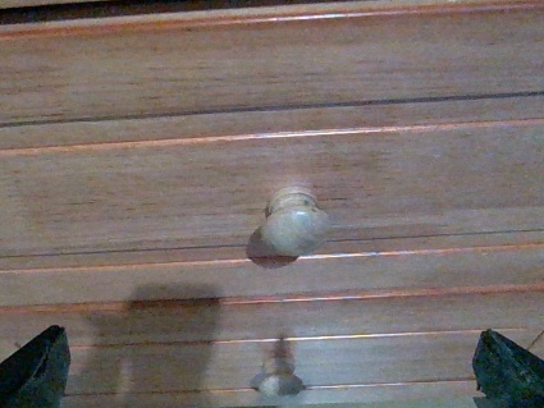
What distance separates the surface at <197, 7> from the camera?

0.134 metres

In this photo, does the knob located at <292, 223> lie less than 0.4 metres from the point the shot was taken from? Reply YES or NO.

YES

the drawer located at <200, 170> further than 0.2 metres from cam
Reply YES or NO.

NO

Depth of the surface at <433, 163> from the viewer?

0.176 metres

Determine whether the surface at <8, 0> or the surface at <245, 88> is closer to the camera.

the surface at <8, 0>

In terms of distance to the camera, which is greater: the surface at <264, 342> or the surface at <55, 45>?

the surface at <264, 342>

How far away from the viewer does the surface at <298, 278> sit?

0.221 metres

